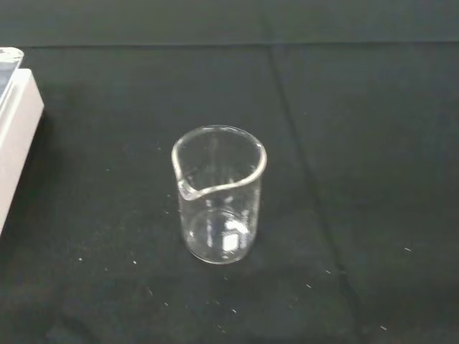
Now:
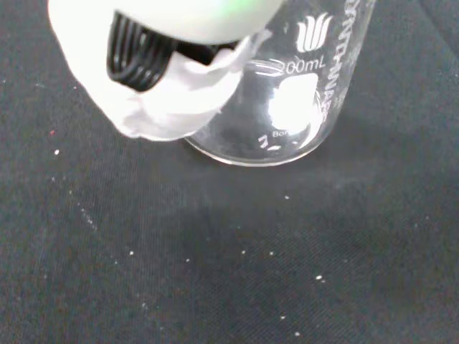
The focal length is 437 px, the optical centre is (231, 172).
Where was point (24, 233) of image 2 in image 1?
[129, 296]
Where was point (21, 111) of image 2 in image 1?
[119, 242]
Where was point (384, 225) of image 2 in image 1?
[269, 285]
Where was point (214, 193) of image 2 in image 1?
[201, 275]
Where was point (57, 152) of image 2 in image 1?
[137, 260]
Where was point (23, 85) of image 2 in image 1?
[118, 228]
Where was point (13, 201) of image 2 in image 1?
[123, 283]
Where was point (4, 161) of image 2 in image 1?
[117, 266]
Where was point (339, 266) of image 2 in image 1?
[249, 304]
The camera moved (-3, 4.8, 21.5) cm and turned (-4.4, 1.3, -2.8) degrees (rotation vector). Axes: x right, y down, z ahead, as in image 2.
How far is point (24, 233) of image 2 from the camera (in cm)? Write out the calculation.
Same point in image 1: (129, 296)
Lens distortion: small
Corrected for the turn = (129, 296) rotated by (4.4, -1.3, 2.8) degrees = (115, 256)
Shift in x = 115 - 24 = 91 px
Pixels from centre = 115 - 231 = -116 px
Depth = (focal length × move right - pixels from centre × move ahead) / shift = (437 × (-3) - (-116) × 21.5) / 91 = (-1311 - (-2494)) / 91 = 1183 / 91 = 13.0 cm
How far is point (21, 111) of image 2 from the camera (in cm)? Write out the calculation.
Same point in image 1: (119, 242)
Lens distortion: small
Corrected for the turn = (119, 242) rotated by (4.4, -1.3, 2.8) degrees = (107, 203)
Shift in y = 203 - 111 = 92 px
Pixels from centre = 203 - 172 = 31 px
Depth = (focal length × move down - pixels from centre × move ahead) / shift = (437 × 4.8 - 31 × 21.5) / 92 = (2097.6 - 666.5) / 92 = 1431.1 / 92 = 15.6 cm
